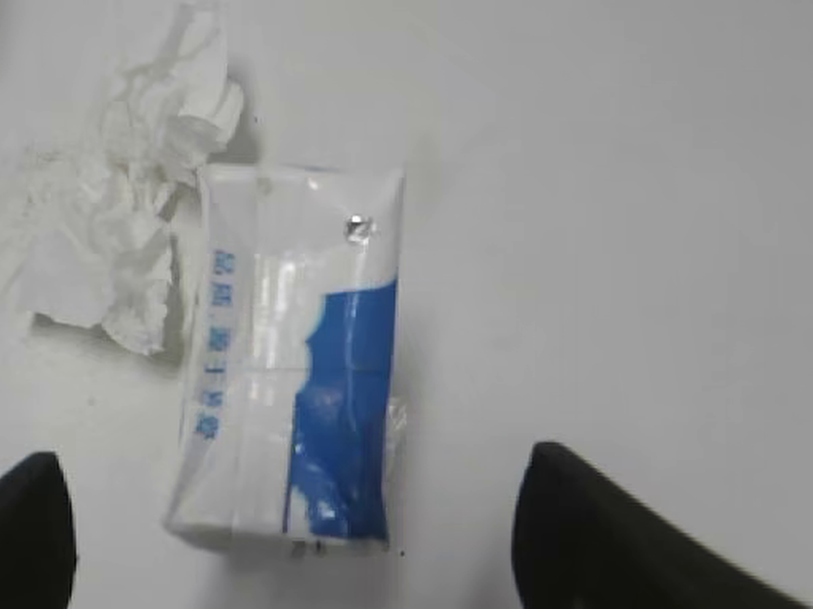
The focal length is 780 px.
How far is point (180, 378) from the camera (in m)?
0.222
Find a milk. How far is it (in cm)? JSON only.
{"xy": [288, 381], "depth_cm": 11.6}
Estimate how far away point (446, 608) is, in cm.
21.5
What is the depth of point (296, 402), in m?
0.115
